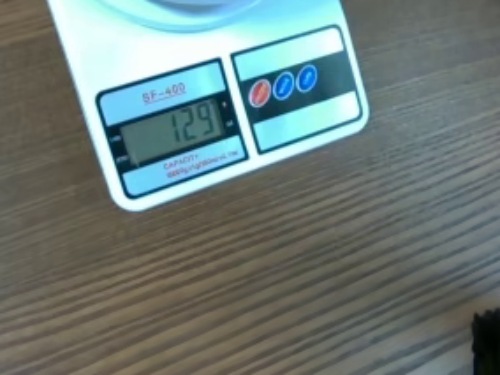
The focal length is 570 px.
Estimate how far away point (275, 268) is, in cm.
31.6
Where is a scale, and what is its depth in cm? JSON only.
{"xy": [219, 85], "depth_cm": 29.8}
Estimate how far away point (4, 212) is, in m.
0.280
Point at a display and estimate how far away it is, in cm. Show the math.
Position in the image: (183, 127)
Edges: (126, 147), (219, 116)
Apparent span = sqrt((219 - 126)**2 + (147 - 116)**2) = 98 px
Real span ~ 5.1 cm
Distance from the camera = focal length * real span / apparent span = 570 * 5.1 / 98 = 29.7 cm
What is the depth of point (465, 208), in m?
0.355
